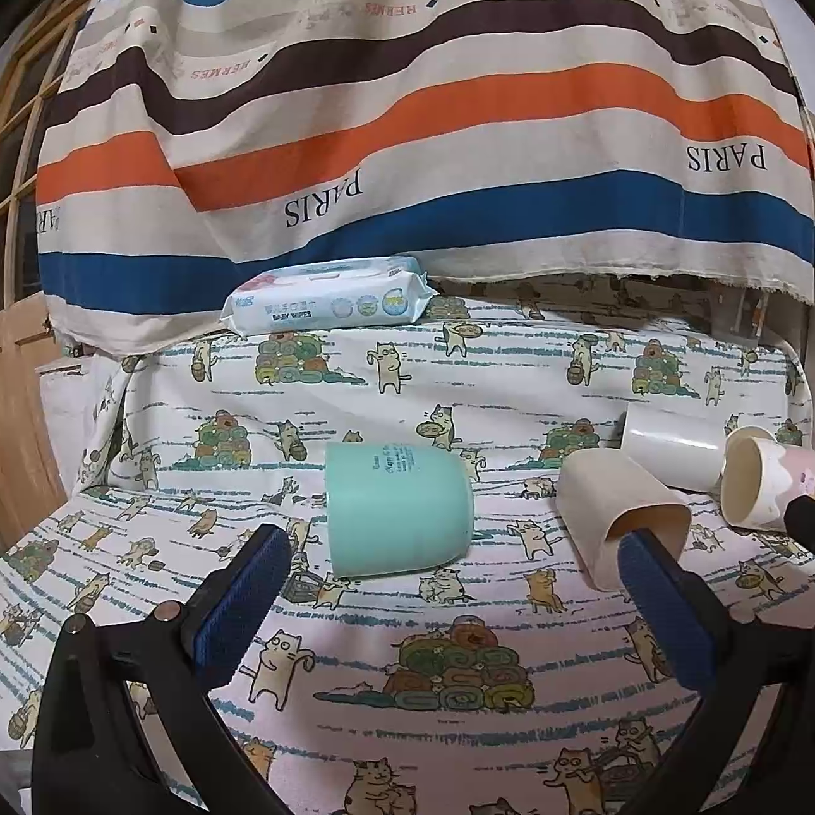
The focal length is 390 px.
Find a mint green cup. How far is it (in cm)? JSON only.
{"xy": [398, 502], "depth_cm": 21.6}
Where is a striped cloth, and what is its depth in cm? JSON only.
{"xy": [223, 140], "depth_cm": 28.7}
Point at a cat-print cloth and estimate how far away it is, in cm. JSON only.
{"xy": [490, 682], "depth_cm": 16.4}
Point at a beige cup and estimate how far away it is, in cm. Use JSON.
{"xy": [606, 496], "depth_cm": 23.4}
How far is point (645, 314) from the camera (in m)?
0.486
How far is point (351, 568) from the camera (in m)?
0.217
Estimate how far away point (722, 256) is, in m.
0.362
